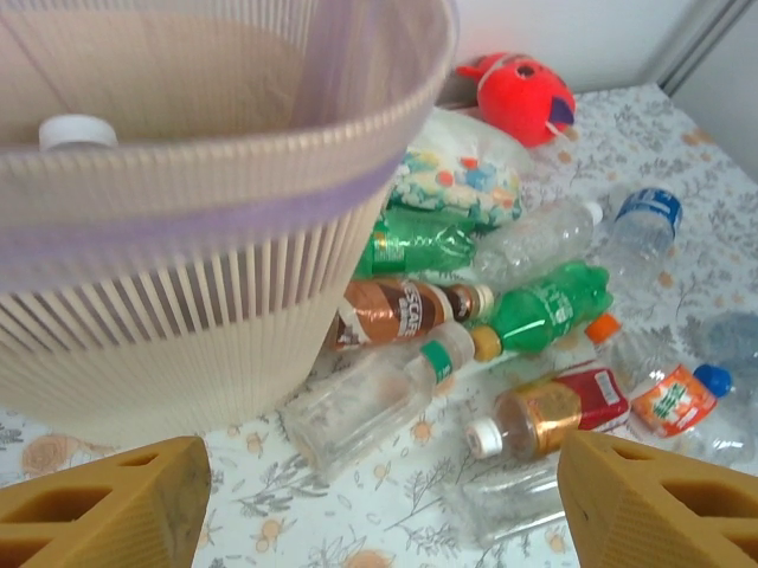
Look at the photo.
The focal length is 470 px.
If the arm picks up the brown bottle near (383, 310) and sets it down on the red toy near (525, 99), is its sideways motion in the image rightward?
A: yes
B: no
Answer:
A
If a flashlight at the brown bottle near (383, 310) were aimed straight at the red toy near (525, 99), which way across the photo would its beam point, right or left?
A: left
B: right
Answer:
B
